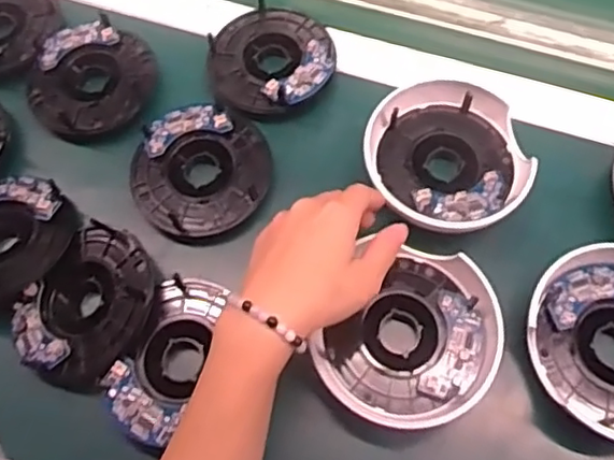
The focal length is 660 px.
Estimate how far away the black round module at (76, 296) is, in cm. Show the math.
Opposite edges: (137, 238), (23, 364)
True size ≈ 11.3 cm
Size in pixels = √((137 − 23)² + (364 − 238)²) = 170 px
Distance = focal length × true size / size in pixels = 660 × 11.3 / 170 = 43.9 cm
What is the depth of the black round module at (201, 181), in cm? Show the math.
Opposite edges: (129, 172), (273, 172)
True size ≈ 10.6 cm
Size in pixels = 273 − 129 = 144 px
Distance = focal length × true size / size in pixels = 660 × 10.6 / 144 = 48.6 cm
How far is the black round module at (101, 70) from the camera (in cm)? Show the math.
Opposite edges: (27, 79), (158, 79)
True size ≈ 10.6 cm
Size in pixels = 158 − 27 = 131 px
Distance = focal length × true size / size in pixels = 660 × 10.6 / 131 = 53.4 cm
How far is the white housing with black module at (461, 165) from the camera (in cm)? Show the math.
Opposite edges: (363, 159), (537, 159)
True size ≈ 12.7 cm
Size in pixels = 537 − 363 = 174 px
Distance = focal length × true size / size in pixels = 660 × 12.7 / 174 = 48.2 cm
